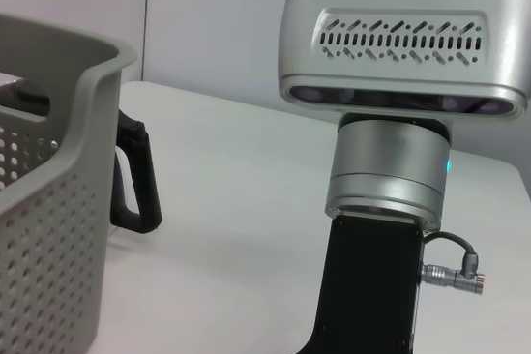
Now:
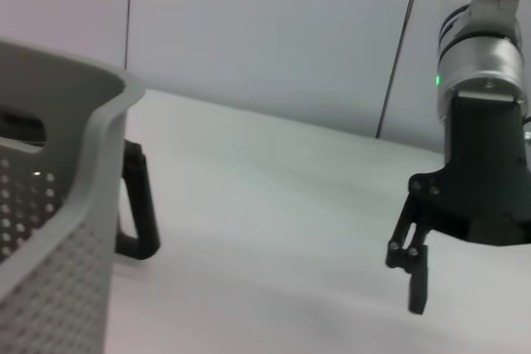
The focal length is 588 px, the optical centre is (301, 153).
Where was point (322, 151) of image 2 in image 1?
[329, 146]
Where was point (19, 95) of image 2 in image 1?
[26, 66]
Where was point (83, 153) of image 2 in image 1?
[74, 106]
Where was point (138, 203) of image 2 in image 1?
[140, 178]
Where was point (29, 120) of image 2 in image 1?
[39, 97]
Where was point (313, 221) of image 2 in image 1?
[314, 208]
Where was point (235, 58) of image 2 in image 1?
[247, 57]
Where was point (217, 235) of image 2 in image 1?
[218, 217]
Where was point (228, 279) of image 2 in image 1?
[226, 256]
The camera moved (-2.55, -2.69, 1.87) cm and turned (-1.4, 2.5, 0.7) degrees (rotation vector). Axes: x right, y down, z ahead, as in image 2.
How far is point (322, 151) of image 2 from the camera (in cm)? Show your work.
In image 1: (329, 146)
Lens distortion: small
Corrected for the turn = (329, 146) rotated by (1.4, -2.5, -0.7) degrees = (303, 131)
Parallax in y = 131 − 151 = -20 px
Pixels from centre = 131 − 153 = -22 px
Depth = (focal length × move down − pixels from centre × move ahead) ÷ parallax = (588 × (-2.69) − (-22) × 1.87) ÷ (-20) = (-1581.72 − (-41.14)) ÷ (-20) = -1540.58 ÷ (-20) = 77.0 cm
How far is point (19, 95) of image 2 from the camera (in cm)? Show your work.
In image 1: (26, 66)
Lens distortion: small
Corrected for the turn = (26, 66) rotated by (1.4, -2.5, -0.7) degrees = (-8, 53)
Parallax in y = 53 − 95 = -42 px
Pixels from centre = 53 − 153 = -100 px
Depth = (focal length × move down − pixels from centre × move ahead) ÷ parallax = (588 × (-2.69) − (-100) × 1.87) ÷ (-42) = (-1581.72 − (-187)) ÷ (-42) = -1394.72 ÷ (-42) = 33.2 cm
